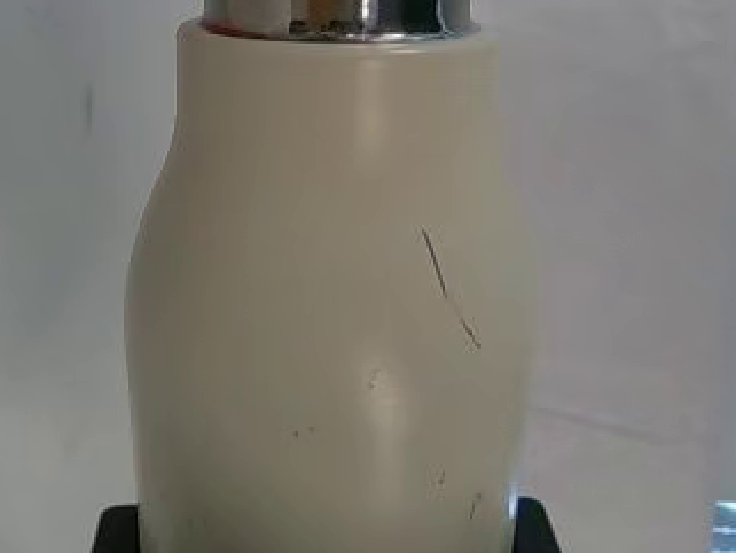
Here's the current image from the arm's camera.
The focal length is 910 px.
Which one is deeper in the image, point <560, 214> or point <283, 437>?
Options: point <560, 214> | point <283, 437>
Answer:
point <560, 214>
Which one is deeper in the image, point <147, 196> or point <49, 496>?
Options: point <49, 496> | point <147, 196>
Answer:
point <147, 196>
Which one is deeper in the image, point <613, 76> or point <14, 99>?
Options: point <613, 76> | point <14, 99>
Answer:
point <613, 76>
